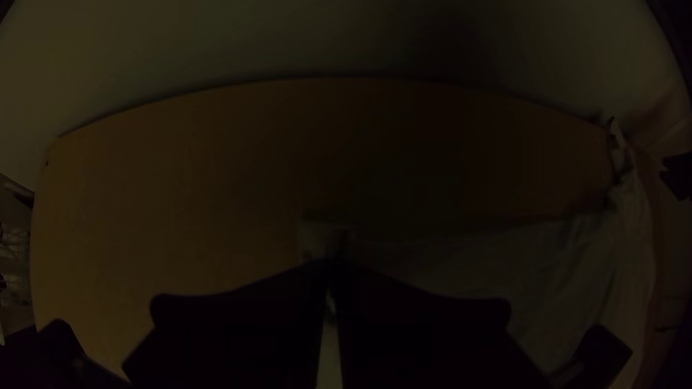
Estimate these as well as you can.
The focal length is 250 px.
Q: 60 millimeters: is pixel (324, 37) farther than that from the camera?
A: Yes
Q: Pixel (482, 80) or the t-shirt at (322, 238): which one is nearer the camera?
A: The t-shirt at (322, 238)
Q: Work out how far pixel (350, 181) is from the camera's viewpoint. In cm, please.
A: 13.1 centimeters
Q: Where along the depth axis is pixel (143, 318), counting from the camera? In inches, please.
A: 4.1 inches
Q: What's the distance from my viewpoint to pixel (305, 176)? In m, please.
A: 0.130 meters
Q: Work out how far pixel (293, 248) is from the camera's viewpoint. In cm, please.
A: 12.1 centimeters
